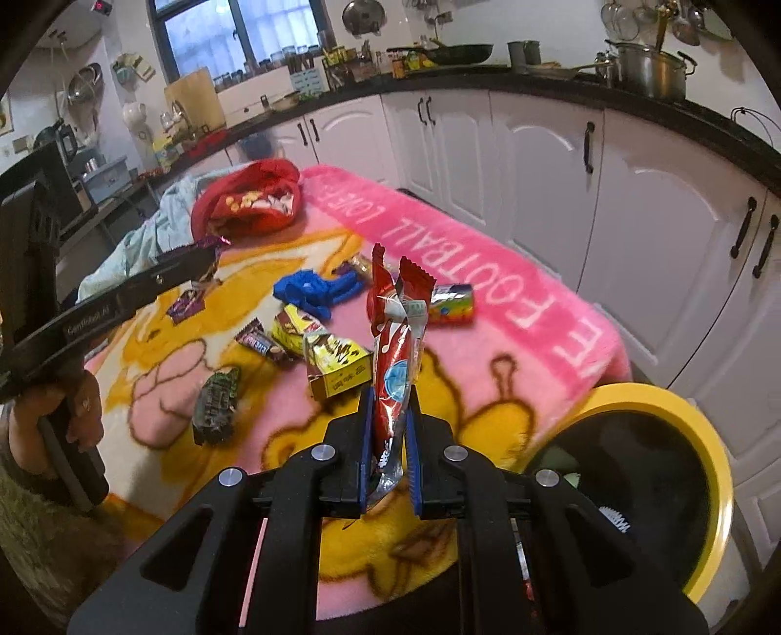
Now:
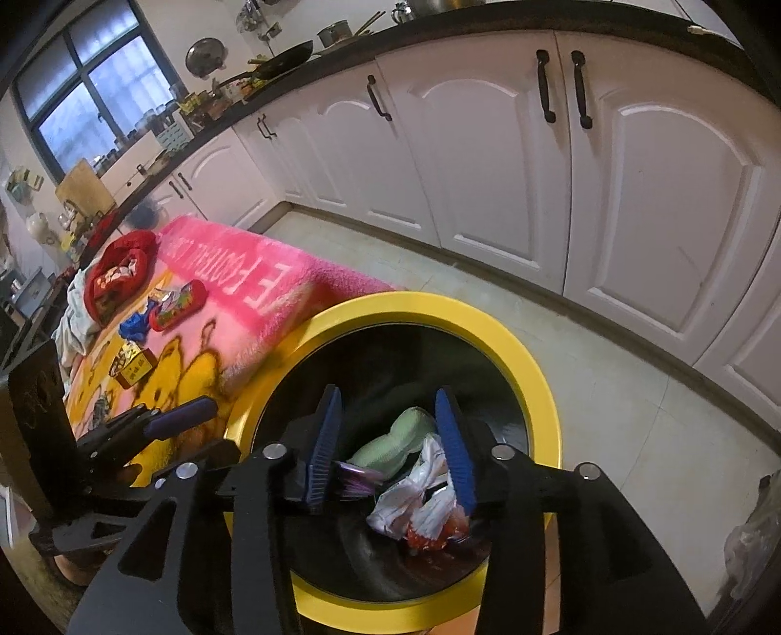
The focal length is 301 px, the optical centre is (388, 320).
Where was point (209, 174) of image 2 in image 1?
[339, 132]
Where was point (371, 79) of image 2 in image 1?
[591, 127]
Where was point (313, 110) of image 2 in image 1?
[500, 120]
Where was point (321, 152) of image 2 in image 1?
[486, 163]
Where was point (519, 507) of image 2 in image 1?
on the gripper
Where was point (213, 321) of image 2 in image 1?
[508, 358]
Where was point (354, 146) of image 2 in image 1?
[531, 175]
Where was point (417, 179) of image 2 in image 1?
[586, 237]
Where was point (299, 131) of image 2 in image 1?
[469, 132]
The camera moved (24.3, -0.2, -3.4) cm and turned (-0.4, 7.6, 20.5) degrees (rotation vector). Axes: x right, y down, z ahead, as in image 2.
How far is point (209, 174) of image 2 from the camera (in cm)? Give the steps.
In image 1: (339, 132)
Lens distortion: too large to triangulate
Depth by eye ≈ 127.0 cm
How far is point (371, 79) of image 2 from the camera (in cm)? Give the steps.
In image 1: (591, 127)
Lens distortion: too large to triangulate
Depth by eye ≈ 50.9 cm
